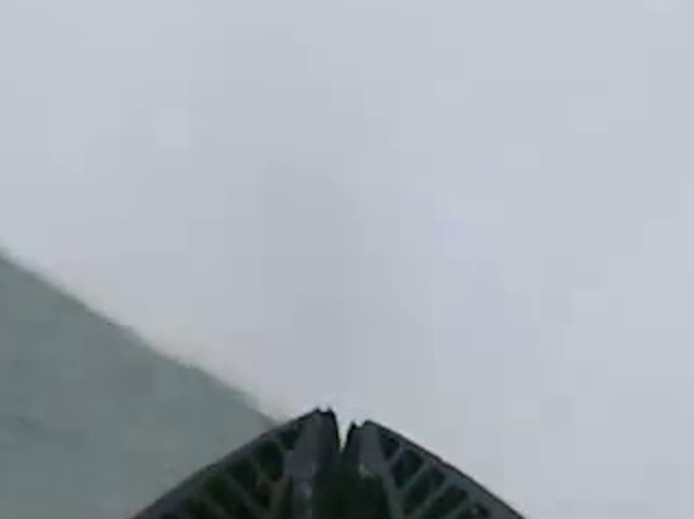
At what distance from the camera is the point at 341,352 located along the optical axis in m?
0.593

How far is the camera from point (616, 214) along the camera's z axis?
51.0 cm

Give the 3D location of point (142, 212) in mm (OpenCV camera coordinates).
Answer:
(-115, -27, 566)

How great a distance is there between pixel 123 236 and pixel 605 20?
293mm

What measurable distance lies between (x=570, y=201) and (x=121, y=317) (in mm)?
274

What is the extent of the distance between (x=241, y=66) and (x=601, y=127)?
0.606ft

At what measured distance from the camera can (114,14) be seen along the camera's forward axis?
1.652 feet

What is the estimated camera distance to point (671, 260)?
517 millimetres

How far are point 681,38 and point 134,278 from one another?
33.3 cm

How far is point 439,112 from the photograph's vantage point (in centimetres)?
50.1

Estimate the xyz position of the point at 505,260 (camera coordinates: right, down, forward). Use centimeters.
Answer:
(8.6, 0.1, 53.8)

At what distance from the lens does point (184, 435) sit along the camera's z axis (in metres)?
0.566

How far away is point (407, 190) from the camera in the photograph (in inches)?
20.77

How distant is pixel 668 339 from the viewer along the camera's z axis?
54.1 centimetres

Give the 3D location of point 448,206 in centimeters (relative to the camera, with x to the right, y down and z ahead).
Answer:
(5.4, -2.9, 52.8)

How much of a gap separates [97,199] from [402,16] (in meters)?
0.207

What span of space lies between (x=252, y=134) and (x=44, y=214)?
0.138 metres

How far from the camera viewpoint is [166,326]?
60.7 cm
